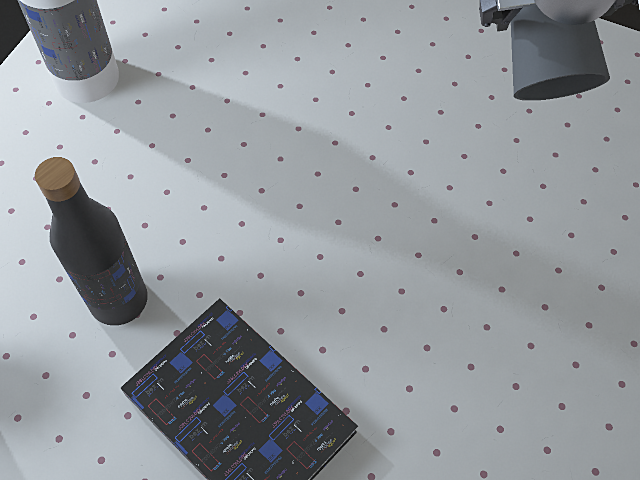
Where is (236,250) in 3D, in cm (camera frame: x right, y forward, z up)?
(-8.7, 84.9, -1.1)

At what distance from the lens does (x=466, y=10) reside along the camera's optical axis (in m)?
1.013

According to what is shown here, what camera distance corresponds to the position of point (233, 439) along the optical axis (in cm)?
73.3

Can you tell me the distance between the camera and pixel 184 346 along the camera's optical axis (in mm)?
774

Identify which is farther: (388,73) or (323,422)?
(388,73)

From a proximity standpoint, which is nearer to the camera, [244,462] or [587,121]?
[244,462]

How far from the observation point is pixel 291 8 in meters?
1.012

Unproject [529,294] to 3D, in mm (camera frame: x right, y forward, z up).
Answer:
(214, 828, -56)

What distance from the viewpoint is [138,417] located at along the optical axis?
763 mm

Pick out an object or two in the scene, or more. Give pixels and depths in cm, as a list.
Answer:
- book (238, 404): 74.8 cm

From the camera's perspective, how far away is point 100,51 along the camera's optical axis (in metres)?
0.890

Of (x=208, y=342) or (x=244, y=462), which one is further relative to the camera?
(x=208, y=342)

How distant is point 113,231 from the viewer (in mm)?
692

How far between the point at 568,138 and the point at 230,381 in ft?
1.547

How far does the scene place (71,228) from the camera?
660mm

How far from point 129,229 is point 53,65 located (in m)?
0.203

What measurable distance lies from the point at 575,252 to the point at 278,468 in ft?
1.257

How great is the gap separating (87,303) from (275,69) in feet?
1.205
